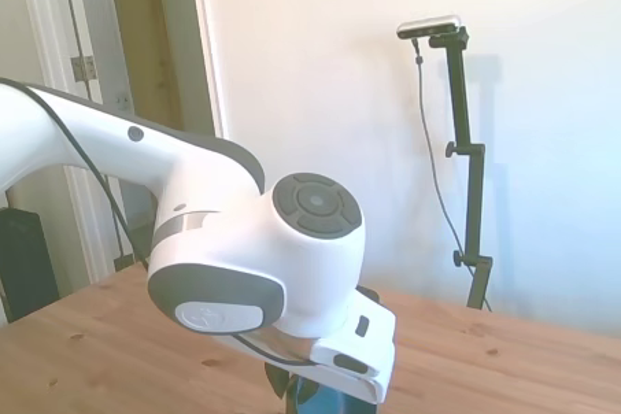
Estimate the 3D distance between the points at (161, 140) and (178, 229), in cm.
9.1
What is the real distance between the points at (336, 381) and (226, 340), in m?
0.123
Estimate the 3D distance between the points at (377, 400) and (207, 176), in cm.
28.5
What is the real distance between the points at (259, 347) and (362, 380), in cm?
10.9
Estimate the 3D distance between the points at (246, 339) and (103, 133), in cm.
26.2
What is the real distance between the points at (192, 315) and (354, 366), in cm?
16.3
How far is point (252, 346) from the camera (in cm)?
56.5
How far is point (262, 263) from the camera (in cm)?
40.4
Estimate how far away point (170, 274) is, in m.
0.407
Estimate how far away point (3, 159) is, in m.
0.365
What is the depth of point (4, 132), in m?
0.364
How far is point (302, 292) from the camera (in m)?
0.419
